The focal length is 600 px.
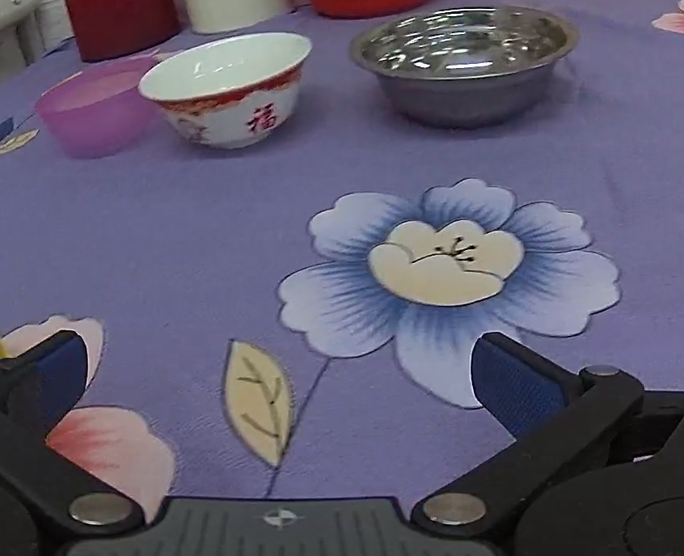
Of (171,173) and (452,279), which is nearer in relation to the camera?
(452,279)

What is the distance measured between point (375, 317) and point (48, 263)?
18.3 cm

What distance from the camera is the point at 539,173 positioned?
296 mm

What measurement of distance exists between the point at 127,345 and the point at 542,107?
0.28m

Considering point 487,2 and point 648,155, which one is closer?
point 648,155

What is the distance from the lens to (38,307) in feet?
0.88

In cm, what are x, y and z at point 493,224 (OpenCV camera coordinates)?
(6.9, -2.3, 26.9)

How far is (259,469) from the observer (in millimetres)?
186

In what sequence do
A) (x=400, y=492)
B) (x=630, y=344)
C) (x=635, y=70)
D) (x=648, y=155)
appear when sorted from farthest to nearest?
(x=635, y=70)
(x=648, y=155)
(x=630, y=344)
(x=400, y=492)

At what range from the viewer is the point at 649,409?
86mm

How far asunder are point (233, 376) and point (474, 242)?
0.12 meters

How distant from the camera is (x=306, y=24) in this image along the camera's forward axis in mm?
593

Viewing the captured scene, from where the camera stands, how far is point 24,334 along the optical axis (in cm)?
25.3

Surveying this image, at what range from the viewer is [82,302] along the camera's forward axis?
0.877 ft

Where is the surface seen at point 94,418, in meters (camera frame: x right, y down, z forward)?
(-0.091, 0.055, 0.209)

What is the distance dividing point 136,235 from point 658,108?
1.043 ft

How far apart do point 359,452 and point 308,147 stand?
0.22 meters

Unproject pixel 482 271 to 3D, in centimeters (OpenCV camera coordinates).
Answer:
(5.8, -0.2, 24.5)

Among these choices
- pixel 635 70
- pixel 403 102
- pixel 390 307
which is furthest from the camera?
pixel 635 70

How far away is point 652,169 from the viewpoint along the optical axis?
279 millimetres

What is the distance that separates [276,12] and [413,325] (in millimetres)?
523

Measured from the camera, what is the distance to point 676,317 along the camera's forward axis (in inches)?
7.97

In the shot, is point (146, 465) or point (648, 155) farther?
point (648, 155)
